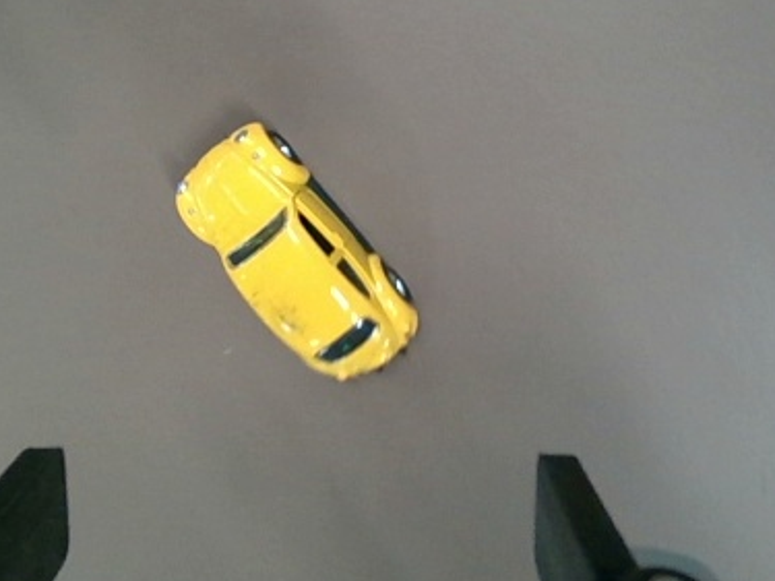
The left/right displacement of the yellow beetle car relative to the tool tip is 1 cm to the left.
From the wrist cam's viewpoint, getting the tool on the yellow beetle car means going up.
